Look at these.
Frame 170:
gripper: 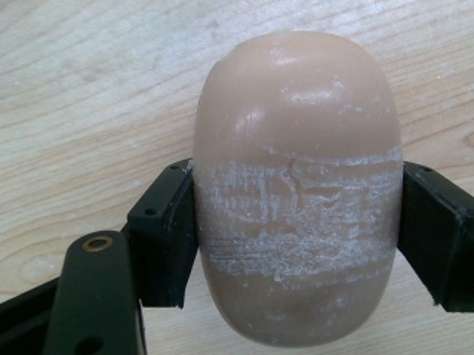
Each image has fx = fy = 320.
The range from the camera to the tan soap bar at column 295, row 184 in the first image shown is 7 centimetres.
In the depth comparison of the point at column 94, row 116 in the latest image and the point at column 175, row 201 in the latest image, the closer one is the point at column 175, row 201 in the latest image.
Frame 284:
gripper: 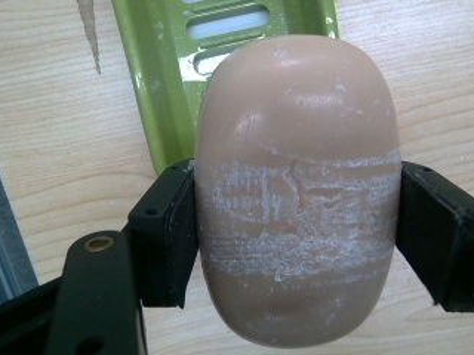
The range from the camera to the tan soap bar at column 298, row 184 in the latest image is 7 centimetres.
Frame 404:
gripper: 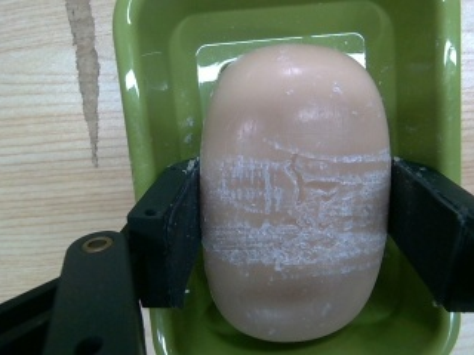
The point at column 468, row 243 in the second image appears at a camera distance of 6 centimetres.
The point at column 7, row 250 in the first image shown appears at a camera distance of 14 centimetres.
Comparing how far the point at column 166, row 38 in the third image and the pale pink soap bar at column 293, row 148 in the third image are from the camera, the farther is the point at column 166, row 38 in the third image.
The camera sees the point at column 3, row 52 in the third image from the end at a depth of 13 centimetres.
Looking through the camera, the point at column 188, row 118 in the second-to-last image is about 17 centimetres away.
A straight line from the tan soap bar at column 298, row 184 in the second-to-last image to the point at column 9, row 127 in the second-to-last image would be 18 centimetres long.
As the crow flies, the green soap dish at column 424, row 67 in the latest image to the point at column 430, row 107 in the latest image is 1 centimetre.
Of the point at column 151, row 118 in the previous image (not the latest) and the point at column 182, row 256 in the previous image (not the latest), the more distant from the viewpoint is the point at column 151, row 118 in the previous image (not the latest).
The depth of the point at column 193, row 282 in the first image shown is 14 centimetres.
